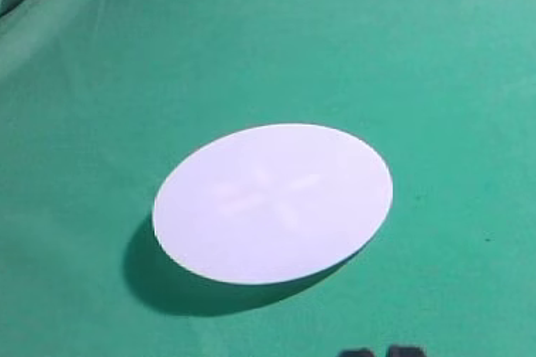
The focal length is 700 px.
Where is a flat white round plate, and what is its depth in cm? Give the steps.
Pixel: (272, 201)
Edges: (153, 204), (392, 204)
Size in pixels = 392 - 153 = 239 px
Real size: about 12.0 cm
Distance = focal length * real size / size in pixels = 700 * 12.0 / 239 = 35.1 cm
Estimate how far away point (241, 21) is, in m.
0.53
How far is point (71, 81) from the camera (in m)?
0.51
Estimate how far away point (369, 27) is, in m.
0.48
